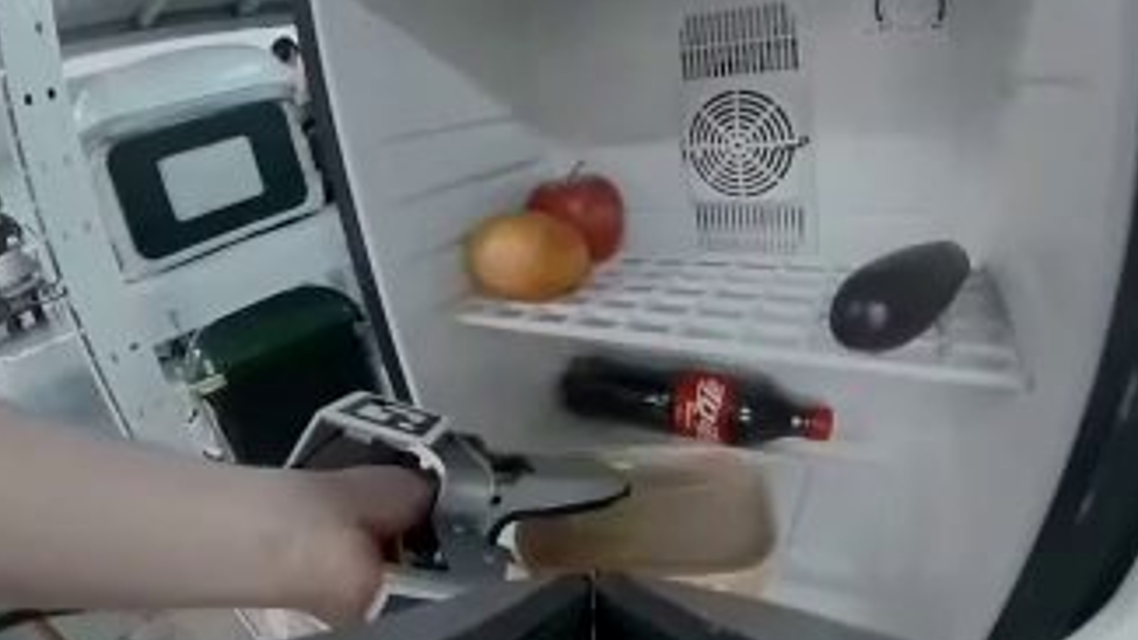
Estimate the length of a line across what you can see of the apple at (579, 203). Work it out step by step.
Physical size: about 6.8 cm
Opposite edges: (553, 182), (621, 237)
Apparent size = sqrt((621 - 553)^2 + (237 - 182)^2) = 87 px
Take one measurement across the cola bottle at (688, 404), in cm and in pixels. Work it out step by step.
Physical size: about 24.5 cm
Opposite edges: (560, 391), (832, 419)
Apparent size = sqrt((832 - 560)^2 + (419 - 391)^2) = 273 px
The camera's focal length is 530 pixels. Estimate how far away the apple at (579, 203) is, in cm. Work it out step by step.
Distance = focal length * physical size / apparent size = 530 * 6.8 / 87 = 41.4 cm
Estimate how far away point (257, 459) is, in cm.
71.8
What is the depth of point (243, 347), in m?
0.690
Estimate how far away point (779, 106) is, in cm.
35.1
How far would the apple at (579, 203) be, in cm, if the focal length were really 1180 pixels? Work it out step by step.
Distance = focal length * physical size / apparent size = 1180 * 6.8 / 87 = 92.2 cm
